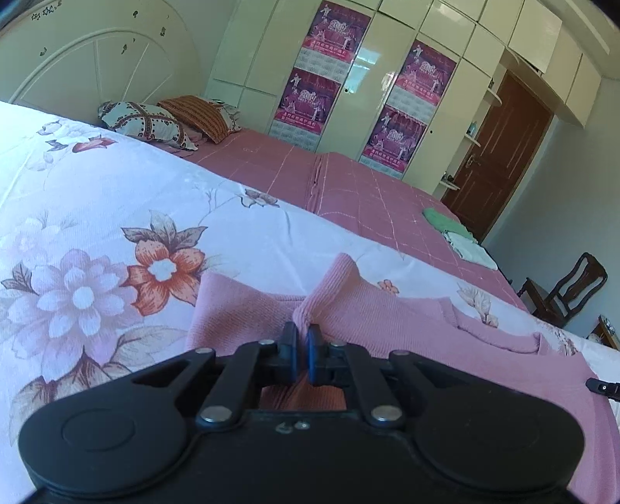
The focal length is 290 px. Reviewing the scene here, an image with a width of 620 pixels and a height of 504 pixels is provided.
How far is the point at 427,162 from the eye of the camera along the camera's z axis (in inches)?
82.80

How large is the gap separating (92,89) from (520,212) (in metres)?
3.691

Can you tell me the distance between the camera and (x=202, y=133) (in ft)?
4.004

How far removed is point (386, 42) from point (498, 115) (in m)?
1.461

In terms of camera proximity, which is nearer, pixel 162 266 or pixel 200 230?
pixel 162 266

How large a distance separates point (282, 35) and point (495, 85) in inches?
79.72

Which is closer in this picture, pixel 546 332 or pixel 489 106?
pixel 546 332

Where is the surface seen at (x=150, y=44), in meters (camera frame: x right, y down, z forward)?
(-0.679, -0.990, 0.877)

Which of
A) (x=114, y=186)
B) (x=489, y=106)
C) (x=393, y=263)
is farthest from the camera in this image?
(x=489, y=106)

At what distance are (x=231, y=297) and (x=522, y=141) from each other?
11.289 ft

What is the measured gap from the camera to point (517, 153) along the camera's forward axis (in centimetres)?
231.0

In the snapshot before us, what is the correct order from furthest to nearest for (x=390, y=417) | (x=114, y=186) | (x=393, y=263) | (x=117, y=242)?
1. (x=393, y=263)
2. (x=114, y=186)
3. (x=117, y=242)
4. (x=390, y=417)

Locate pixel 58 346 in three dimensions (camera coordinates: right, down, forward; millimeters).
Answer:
(-116, 38, 98)

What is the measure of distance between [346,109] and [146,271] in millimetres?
2161

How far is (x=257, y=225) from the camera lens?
23.1 cm

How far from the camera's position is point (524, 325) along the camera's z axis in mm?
276

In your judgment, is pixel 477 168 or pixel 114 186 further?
pixel 477 168

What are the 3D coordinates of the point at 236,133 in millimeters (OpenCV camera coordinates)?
(-365, -738, 1472)

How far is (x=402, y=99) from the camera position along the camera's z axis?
6.012 ft

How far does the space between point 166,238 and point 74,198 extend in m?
0.090

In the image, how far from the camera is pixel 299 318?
146 millimetres

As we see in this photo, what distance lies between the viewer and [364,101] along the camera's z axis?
6.155 ft

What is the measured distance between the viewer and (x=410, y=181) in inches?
86.88
